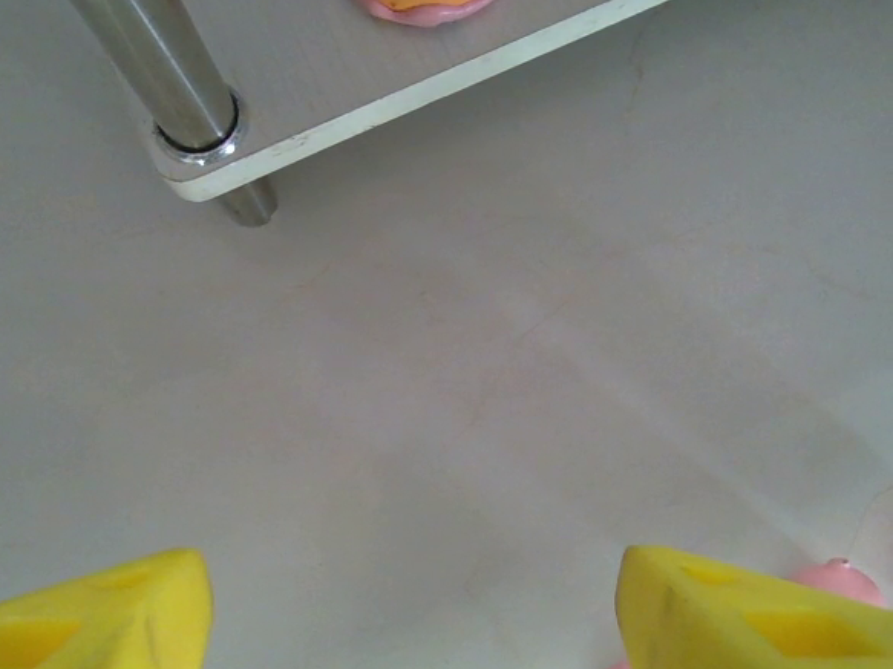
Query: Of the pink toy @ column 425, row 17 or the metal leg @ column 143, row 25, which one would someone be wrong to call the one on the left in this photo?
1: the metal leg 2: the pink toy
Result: 2
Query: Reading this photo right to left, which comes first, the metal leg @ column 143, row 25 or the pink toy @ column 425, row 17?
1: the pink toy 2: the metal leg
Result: 1
